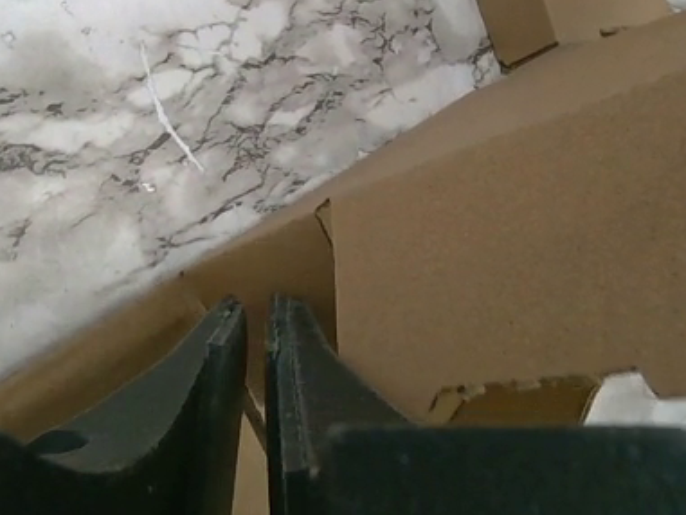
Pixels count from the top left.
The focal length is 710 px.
* **measured depth of the surface at (641, 353):** 10.9 cm
* **range the surface at (641, 353) to the surface at (98, 353):** 12.8 cm
* **depth to the surface at (98, 353):** 17.8 cm
* **d(the surface at (9, 193), the surface at (191, 296)):** 5.5 cm
* **closest to lens, the surface at (179, 499) or the surface at (191, 296):** The surface at (179, 499)
